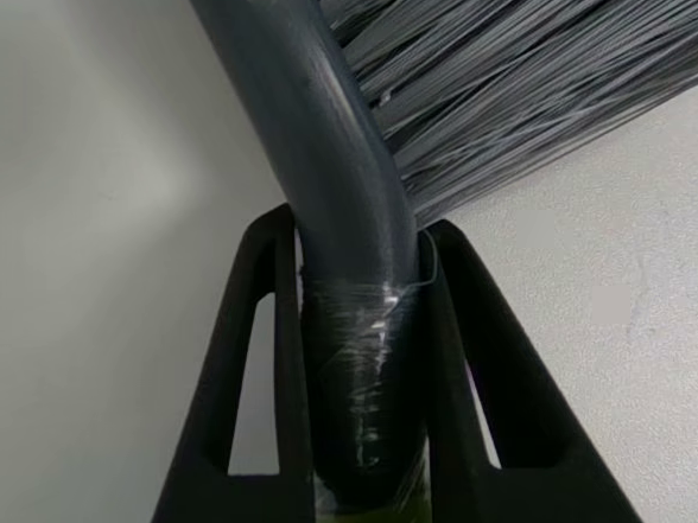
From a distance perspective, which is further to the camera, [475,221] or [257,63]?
[475,221]

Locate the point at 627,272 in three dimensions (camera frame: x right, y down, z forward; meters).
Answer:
(0.052, 0.002, 0.147)

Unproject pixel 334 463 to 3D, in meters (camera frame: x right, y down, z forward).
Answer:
(-0.002, 0.028, 0.106)

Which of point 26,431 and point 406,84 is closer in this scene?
point 406,84

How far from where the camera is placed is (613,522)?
72 millimetres

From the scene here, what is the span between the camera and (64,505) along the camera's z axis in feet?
0.48

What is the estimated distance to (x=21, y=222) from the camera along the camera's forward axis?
0.15m

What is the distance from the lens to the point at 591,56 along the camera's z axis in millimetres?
123

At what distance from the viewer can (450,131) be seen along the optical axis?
0.12m

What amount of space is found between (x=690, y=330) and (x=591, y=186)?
3.2cm

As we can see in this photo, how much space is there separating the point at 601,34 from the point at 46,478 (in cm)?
12.9

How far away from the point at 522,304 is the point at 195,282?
6.3cm

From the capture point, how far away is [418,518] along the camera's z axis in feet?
0.36

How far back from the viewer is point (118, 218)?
147mm

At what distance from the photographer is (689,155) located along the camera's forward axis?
0.482 feet

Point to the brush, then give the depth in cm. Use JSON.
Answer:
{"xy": [300, 69], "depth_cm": 10.4}

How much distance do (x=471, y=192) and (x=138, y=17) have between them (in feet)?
0.24
